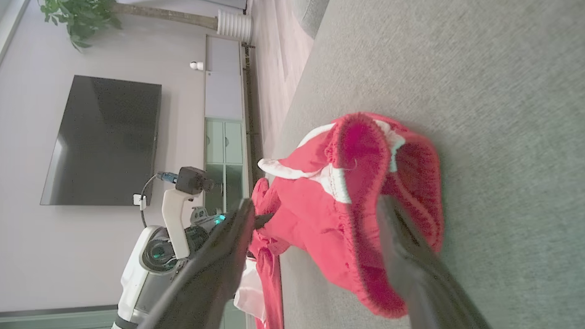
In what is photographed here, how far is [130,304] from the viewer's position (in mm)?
395

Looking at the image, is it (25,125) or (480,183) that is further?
(25,125)

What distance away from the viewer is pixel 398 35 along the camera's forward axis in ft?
0.70

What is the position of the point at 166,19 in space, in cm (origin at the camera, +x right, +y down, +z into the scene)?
(-131.8, -152.6, 335.4)

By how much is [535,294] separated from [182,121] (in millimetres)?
3100

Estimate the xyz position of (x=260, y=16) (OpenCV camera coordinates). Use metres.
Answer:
(-0.303, -1.425, 3.030)

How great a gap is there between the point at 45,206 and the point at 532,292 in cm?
285.7

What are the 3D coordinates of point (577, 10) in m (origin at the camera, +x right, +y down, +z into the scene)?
(0.109, -0.059, 0.108)

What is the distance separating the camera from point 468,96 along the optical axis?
155mm

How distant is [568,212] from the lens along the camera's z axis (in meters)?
0.11

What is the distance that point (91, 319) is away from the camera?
2519 mm

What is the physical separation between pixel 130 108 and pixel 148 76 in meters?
0.49

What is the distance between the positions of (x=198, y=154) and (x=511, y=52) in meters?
2.87

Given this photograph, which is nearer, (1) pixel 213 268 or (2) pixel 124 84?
(1) pixel 213 268

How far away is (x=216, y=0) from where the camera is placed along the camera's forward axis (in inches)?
154.32

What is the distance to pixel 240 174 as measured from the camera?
2.50m

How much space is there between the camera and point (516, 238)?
0.427 feet

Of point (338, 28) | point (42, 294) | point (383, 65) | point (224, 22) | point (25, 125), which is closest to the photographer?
point (383, 65)

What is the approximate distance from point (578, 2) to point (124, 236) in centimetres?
265.9

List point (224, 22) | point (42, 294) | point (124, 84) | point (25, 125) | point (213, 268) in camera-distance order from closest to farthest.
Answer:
point (213, 268)
point (42, 294)
point (25, 125)
point (124, 84)
point (224, 22)

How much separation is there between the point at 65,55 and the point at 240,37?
1630 millimetres

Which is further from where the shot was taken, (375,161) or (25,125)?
(25,125)

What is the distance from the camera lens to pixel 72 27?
2.96 m
